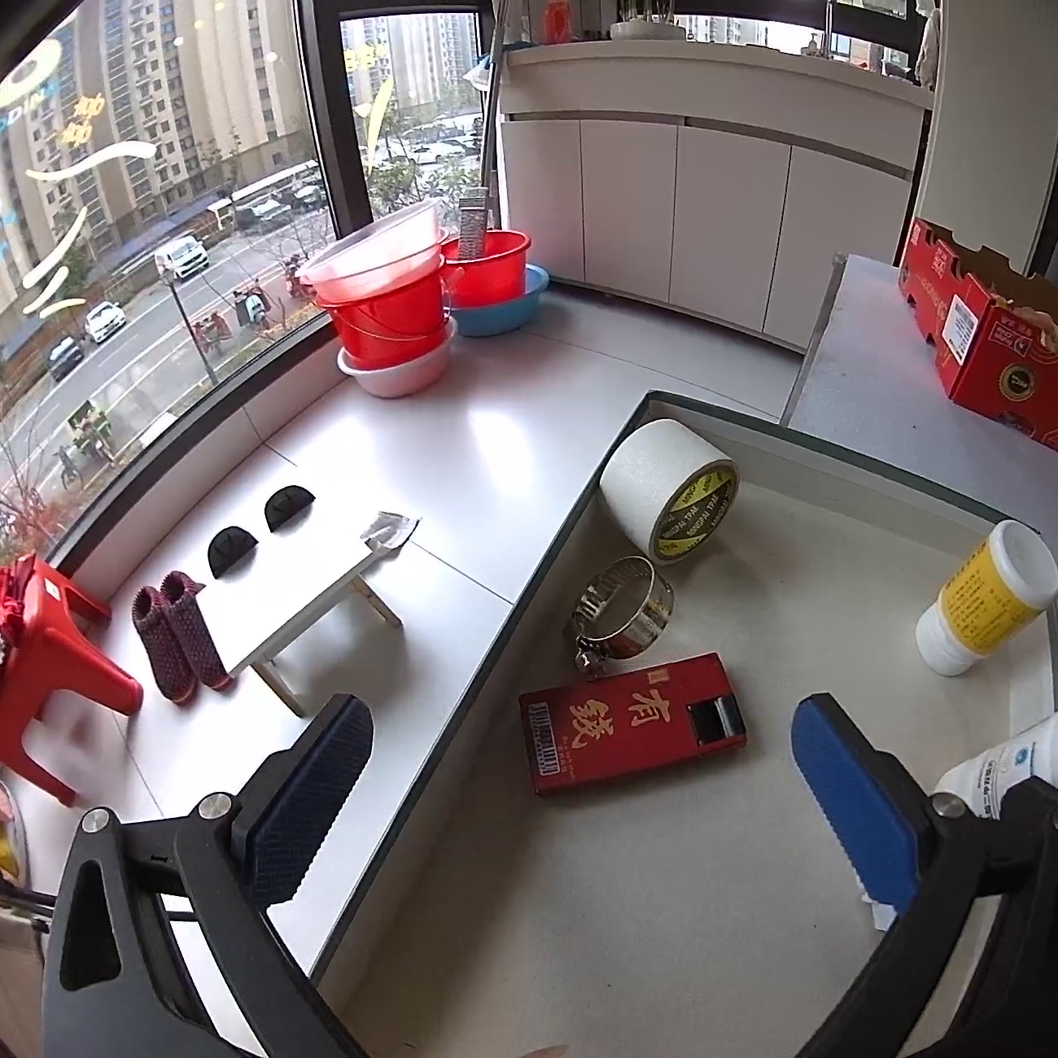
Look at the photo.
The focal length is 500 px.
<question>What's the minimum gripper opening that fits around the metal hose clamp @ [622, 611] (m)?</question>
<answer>0.042</answer>
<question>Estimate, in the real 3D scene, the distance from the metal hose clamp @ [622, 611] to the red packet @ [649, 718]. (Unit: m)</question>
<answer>0.047</answer>
